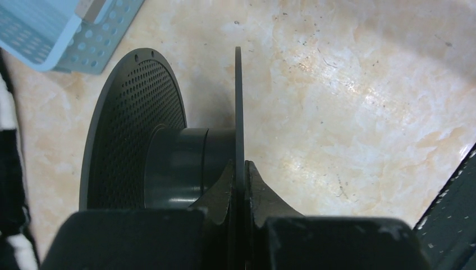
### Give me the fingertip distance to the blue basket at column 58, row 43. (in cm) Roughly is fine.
21 cm.

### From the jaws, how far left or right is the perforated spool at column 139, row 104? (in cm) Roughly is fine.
My estimate is 7 cm to the left.

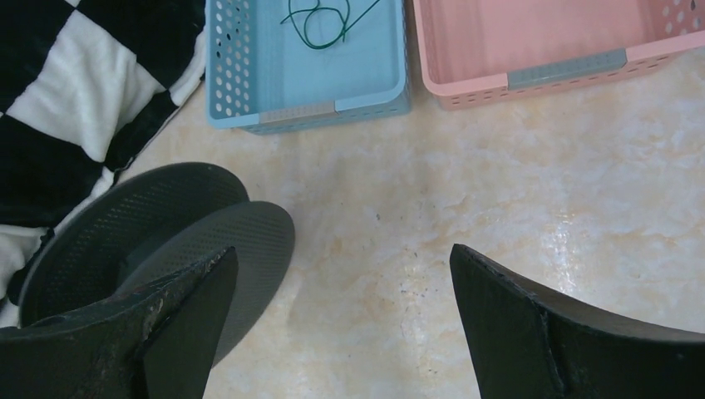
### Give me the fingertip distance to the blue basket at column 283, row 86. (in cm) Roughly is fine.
34 cm.

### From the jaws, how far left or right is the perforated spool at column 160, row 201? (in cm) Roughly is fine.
My estimate is 16 cm to the left.

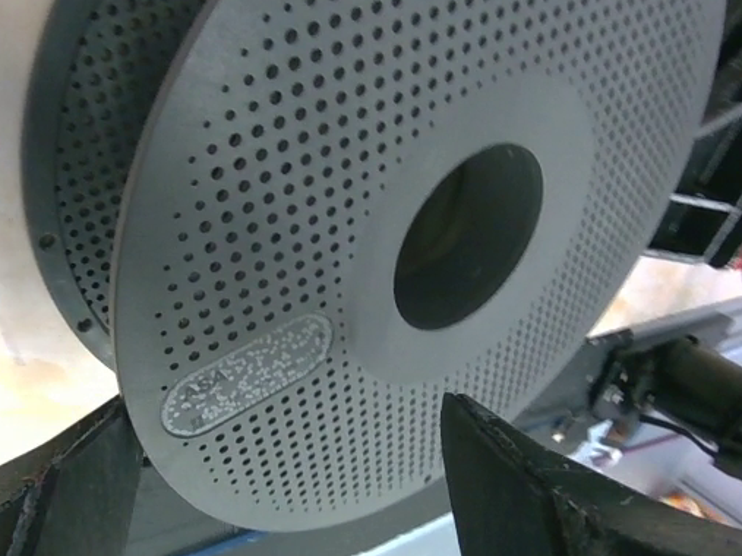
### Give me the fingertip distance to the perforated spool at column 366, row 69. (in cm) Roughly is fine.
7 cm.

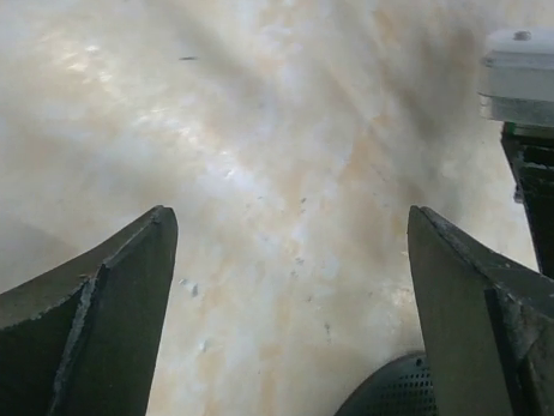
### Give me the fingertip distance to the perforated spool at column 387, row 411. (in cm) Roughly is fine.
18 cm.

